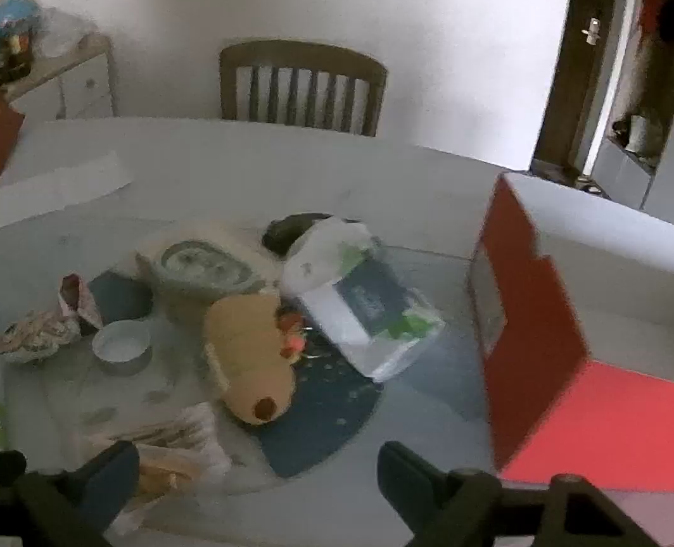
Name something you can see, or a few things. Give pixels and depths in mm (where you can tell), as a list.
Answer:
- wooden chair [303,83]: 1260 mm
- clear snack packet [170,444]
- small white bowl [123,346]: 289 mm
- striped pouch [37,340]: 261 mm
- tan plush toy [253,356]: 253 mm
- open red box [588,318]: 404 mm

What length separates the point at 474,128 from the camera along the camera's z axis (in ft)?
4.380

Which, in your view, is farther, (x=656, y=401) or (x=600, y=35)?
(x=600, y=35)

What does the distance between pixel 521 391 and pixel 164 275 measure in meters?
0.243

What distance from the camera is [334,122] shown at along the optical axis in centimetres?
129.0

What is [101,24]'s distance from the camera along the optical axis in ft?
3.664

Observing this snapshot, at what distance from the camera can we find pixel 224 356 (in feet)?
0.825

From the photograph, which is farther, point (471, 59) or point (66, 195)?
point (471, 59)

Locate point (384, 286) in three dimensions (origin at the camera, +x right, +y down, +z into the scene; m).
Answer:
(0.030, 0.008, 0.304)

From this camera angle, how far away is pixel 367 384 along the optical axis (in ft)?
1.007

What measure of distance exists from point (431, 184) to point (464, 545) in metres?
0.542

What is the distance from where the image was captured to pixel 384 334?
12.05 inches

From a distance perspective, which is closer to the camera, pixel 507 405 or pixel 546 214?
pixel 507 405

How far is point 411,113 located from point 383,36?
241 mm

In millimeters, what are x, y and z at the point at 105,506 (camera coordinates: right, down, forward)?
(-54, 55, 93)

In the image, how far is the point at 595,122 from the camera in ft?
8.769

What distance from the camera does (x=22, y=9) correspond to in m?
0.960

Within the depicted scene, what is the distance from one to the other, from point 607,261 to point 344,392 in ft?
0.925
